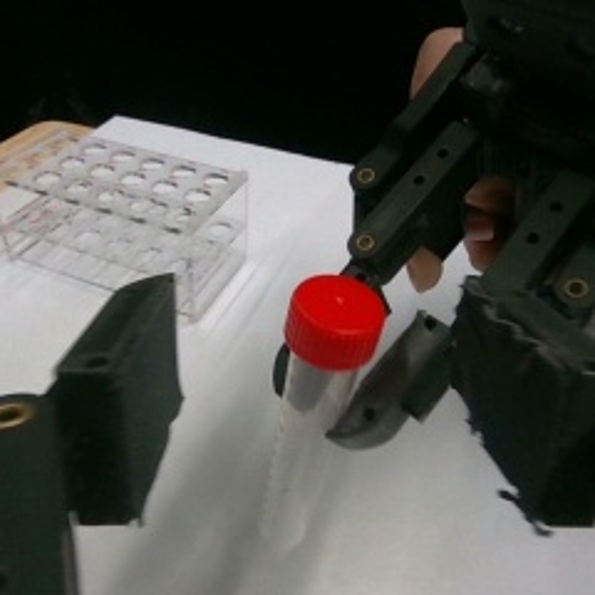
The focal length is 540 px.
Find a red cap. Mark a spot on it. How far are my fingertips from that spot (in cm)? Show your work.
Where the fingertips would meet: pixel (313, 334), depth ≈ 11.4 cm
Red cap: pixel (335, 321), depth ≈ 11.3 cm
Ahead = object depth − fingertip depth = 11.3 − 11.4 = -0.1 cm
Right of the fingertips ≈ 0.5 cm
Down from the fingertips ≈ -0.3 cm
Distance = √(ahead² + right² + down²) = √((-0.1)² + 0.5² + (-0.3)²) = 0.6 cm
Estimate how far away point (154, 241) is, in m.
0.33
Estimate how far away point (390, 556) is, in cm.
24.2
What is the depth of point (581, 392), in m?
0.07
